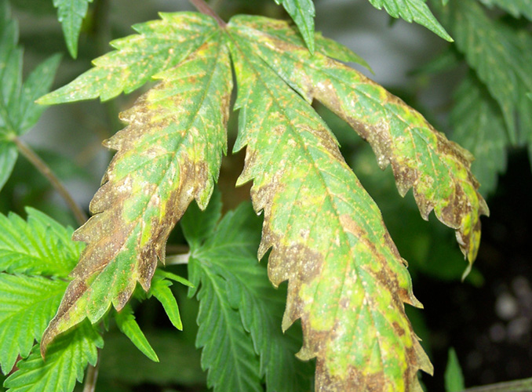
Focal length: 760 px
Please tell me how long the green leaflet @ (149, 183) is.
Maybe 0.088 meters.
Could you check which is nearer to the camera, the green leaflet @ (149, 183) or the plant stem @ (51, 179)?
The green leaflet is closest.
